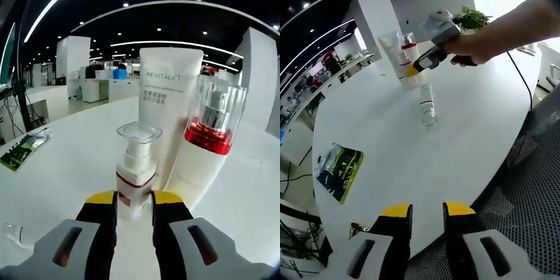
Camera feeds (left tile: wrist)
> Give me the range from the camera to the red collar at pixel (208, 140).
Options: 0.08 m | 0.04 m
0.08 m
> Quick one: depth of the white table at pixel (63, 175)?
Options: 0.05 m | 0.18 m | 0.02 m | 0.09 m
0.18 m
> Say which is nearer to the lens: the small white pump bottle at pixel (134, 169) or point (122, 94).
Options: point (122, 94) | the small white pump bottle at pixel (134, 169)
the small white pump bottle at pixel (134, 169)
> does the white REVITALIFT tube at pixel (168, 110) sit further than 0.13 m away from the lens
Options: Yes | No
No
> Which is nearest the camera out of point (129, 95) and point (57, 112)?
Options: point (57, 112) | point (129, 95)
point (57, 112)
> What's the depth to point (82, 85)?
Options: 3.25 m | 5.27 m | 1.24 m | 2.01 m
3.25 m
